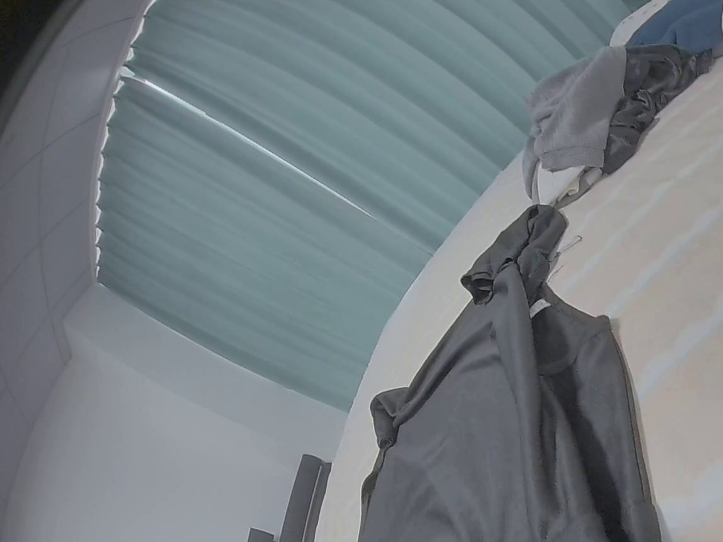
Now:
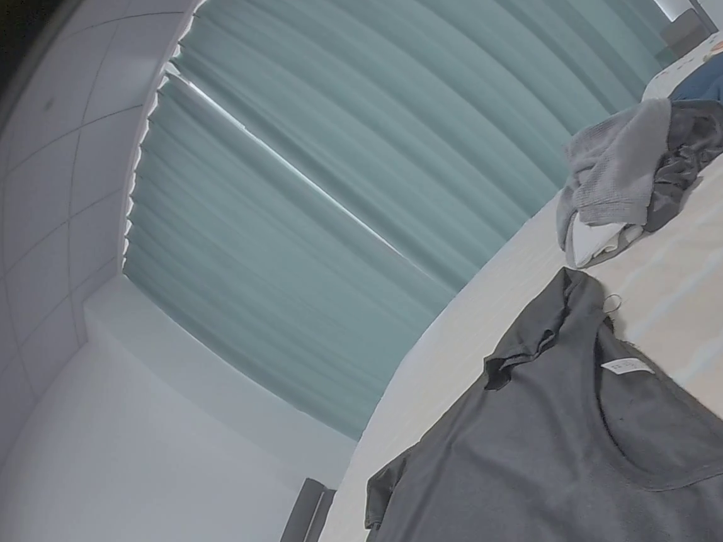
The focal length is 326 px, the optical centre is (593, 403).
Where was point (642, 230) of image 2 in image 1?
[601, 172]
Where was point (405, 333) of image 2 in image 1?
[386, 299]
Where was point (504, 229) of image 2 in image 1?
[478, 185]
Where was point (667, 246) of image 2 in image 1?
[622, 184]
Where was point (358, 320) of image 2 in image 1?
[338, 290]
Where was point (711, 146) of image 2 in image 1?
[667, 89]
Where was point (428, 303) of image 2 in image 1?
[408, 264]
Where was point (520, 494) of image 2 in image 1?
[494, 414]
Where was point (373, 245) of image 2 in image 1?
[346, 213]
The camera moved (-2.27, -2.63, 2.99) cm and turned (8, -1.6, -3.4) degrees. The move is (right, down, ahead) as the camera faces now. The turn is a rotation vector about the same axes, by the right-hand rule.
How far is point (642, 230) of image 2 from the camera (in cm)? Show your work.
In image 1: (601, 172)
Lens distortion: too large to triangulate
Depth by eye ≈ 35.7 cm
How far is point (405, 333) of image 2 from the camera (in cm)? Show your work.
In image 1: (386, 299)
Lens distortion: too large to triangulate
Depth by eye ≈ 176.5 cm
